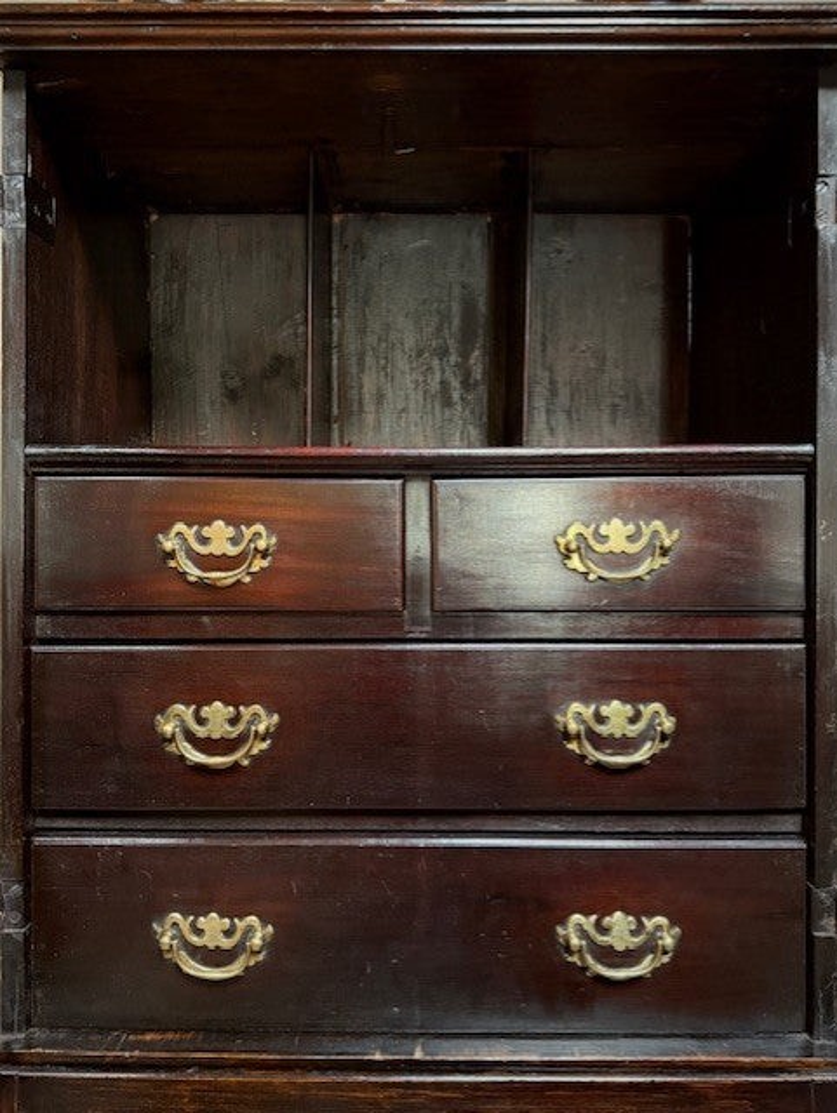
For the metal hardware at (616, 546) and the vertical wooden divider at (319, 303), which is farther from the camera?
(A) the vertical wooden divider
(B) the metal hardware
(A) the vertical wooden divider
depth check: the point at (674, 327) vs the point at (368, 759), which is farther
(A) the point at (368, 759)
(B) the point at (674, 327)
(B) the point at (674, 327)
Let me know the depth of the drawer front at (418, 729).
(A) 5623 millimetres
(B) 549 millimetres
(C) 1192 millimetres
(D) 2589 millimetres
(C) 1192 millimetres
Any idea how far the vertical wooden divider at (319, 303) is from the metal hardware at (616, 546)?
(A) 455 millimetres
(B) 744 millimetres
(A) 455 millimetres
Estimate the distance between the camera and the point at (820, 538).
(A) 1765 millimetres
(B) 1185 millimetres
(B) 1185 millimetres
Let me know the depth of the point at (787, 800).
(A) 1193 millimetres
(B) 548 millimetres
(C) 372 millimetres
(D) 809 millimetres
(A) 1193 millimetres
